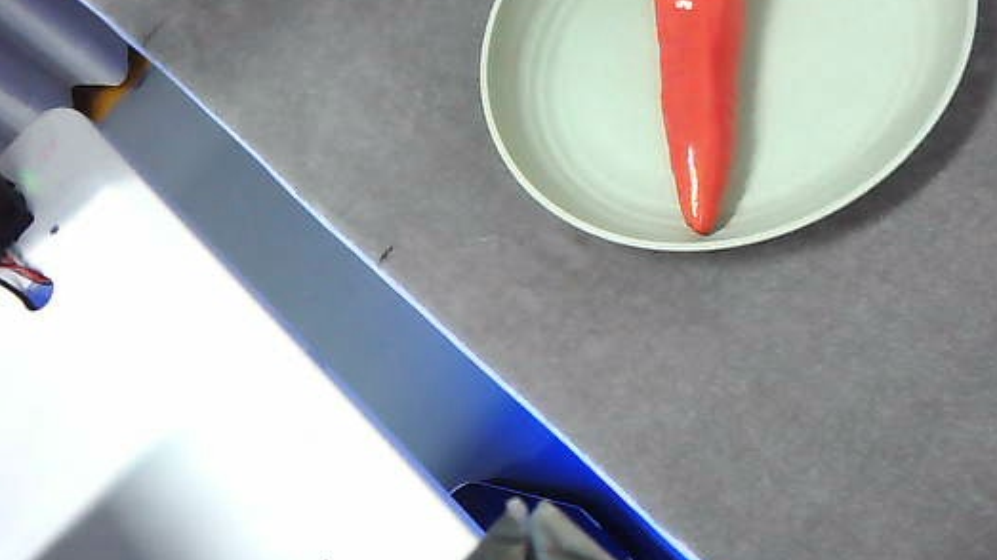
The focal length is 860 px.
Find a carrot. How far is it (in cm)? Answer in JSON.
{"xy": [700, 52], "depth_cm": 33.9}
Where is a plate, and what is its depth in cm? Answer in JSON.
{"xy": [860, 82], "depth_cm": 34.6}
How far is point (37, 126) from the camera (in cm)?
49.9
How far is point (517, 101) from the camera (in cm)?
39.5
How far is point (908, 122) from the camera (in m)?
0.324
